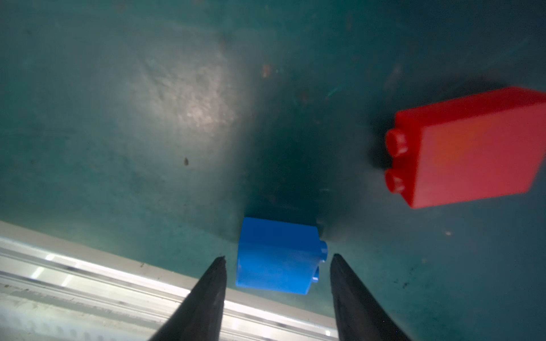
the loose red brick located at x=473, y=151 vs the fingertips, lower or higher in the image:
higher
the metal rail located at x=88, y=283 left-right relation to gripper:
left
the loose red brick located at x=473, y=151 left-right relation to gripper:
right
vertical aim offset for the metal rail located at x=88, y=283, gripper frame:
38 millimetres down
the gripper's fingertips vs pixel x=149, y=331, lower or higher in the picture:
higher
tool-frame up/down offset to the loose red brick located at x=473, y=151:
62 millimetres up
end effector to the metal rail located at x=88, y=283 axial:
19 millimetres
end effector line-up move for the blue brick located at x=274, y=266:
1 millimetre to the right and 6 millimetres up
